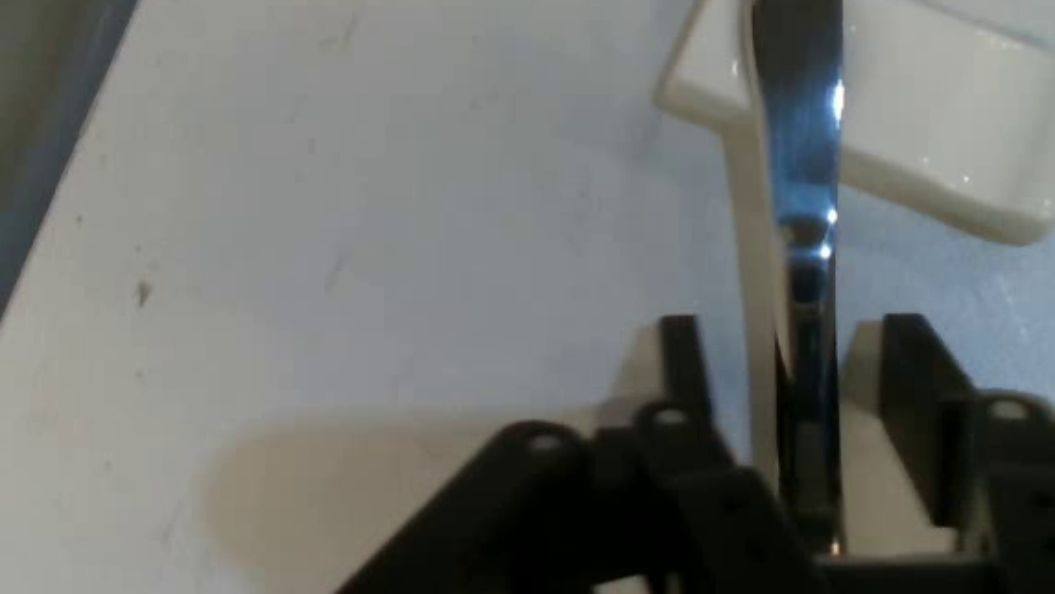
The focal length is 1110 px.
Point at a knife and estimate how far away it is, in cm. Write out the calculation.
Location: (797, 8)
Edge pixels: (765, 147), (837, 146)
Span in pixels = √((837 - 765)² + (147 - 146)²) = 72 px
Physical span ≈ 1.3 cm
Distance = focal length · physical span / span in pixels = 1110 · 1.3 / 72 = 20.0 cm
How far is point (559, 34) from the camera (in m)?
0.23
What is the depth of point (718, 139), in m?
0.22
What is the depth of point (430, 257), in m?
0.22
